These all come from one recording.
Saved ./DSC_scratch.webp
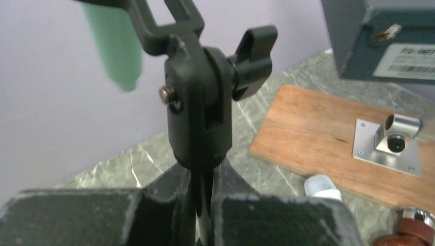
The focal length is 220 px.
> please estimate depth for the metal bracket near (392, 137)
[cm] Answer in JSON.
{"answer_cm": 35.3}
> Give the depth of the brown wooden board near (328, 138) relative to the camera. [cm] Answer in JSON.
{"answer_cm": 41.5}
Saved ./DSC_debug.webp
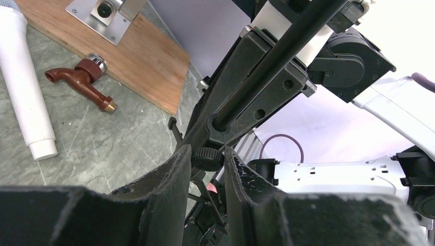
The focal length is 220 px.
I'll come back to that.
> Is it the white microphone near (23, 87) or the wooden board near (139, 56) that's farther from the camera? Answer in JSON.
{"answer": "wooden board"}
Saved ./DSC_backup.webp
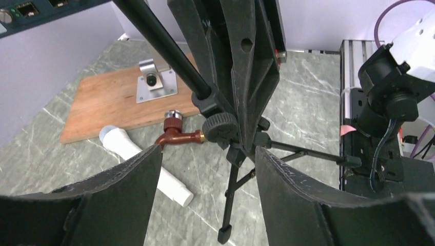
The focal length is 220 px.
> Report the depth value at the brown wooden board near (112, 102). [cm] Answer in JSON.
{"answer_cm": 53.0}
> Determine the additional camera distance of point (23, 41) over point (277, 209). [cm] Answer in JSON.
{"answer_cm": 42.5}
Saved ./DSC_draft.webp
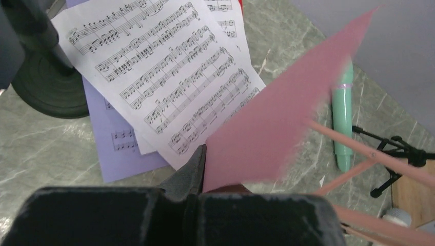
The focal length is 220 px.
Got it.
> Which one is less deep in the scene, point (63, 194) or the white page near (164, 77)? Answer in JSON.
{"answer": "point (63, 194)"}
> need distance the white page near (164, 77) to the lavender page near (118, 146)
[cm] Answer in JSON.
{"answer_cm": 11.3}
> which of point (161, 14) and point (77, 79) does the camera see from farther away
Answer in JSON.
{"answer": "point (161, 14)"}
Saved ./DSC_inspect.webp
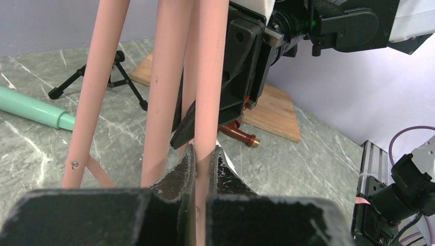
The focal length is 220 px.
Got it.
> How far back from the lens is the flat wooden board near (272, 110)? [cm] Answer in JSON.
{"answer_cm": 60.7}
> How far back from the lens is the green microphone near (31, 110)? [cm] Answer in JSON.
{"answer_cm": 33.3}
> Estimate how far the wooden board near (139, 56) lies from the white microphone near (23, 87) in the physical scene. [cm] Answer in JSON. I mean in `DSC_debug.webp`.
{"answer_cm": 23.7}
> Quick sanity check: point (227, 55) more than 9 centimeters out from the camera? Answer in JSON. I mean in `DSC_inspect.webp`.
{"answer": true}
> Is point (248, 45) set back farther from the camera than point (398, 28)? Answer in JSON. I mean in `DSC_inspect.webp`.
{"answer": false}
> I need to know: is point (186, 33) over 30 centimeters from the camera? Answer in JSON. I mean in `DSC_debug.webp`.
{"answer": true}
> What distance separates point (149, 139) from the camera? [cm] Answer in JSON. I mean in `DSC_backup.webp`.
{"answer_cm": 46.0}
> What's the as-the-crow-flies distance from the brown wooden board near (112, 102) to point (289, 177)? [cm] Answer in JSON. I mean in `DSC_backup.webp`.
{"answer_cm": 52.6}
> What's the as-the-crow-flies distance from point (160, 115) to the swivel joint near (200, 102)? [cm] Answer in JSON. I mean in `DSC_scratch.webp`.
{"answer_cm": 39.4}
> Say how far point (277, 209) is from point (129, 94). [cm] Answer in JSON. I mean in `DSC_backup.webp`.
{"answer_cm": 52.0}
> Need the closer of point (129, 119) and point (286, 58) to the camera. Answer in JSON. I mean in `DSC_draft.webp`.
{"answer": "point (129, 119)"}
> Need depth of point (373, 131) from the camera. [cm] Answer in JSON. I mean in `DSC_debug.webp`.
{"answer_cm": 58.7}
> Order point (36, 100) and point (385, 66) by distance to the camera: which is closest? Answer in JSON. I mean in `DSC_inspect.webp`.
{"answer": "point (36, 100)"}
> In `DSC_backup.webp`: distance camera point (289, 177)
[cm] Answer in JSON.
{"answer_cm": 9.1}
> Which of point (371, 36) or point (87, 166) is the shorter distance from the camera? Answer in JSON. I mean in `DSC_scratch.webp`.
{"answer": "point (371, 36)"}
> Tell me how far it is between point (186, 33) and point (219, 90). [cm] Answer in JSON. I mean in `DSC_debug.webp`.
{"answer_cm": 54.0}
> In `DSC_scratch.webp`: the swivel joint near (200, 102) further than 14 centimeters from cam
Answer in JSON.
{"answer": false}
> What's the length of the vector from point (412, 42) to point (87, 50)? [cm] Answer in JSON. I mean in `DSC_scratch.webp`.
{"answer_cm": 34.0}
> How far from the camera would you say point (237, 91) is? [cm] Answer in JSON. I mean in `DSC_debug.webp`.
{"answer_cm": 12.6}
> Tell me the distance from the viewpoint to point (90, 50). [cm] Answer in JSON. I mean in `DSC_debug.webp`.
{"answer_cm": 39.7}
